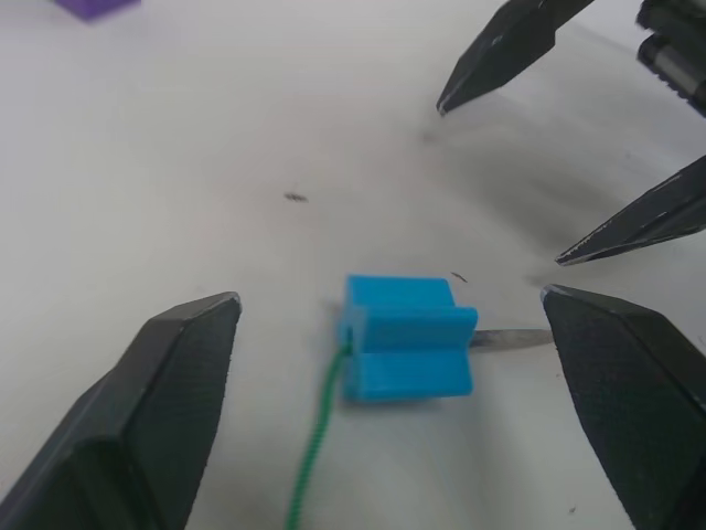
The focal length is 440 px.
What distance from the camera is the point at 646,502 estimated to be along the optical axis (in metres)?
0.065

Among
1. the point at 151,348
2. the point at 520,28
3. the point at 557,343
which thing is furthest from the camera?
the point at 520,28

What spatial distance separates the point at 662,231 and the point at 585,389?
0.219 feet

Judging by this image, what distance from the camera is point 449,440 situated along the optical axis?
0.366ft

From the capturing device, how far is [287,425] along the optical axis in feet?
0.342

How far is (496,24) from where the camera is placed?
0.156 meters

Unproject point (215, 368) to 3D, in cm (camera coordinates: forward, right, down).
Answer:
(8.4, -2.6, 2.0)

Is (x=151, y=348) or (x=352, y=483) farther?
(x=352, y=483)

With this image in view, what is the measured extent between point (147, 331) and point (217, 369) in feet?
0.058

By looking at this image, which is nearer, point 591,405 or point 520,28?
point 591,405

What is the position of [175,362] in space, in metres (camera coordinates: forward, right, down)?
(0.066, -0.027, 0.015)

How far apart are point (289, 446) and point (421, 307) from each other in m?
0.045

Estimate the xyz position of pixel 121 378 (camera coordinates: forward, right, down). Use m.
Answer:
(0.062, -0.033, 0.016)

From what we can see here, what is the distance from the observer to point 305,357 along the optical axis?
0.379ft

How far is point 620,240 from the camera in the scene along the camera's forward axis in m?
0.127

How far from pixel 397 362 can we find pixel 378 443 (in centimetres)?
2.3

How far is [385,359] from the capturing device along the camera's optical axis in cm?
10.2

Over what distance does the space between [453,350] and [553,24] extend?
0.130 metres

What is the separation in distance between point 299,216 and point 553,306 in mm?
85

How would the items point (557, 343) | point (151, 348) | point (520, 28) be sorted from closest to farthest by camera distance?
point (151, 348)
point (557, 343)
point (520, 28)

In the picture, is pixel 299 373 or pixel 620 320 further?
pixel 299 373

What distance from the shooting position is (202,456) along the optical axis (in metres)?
0.076

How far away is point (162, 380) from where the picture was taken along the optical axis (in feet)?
0.205
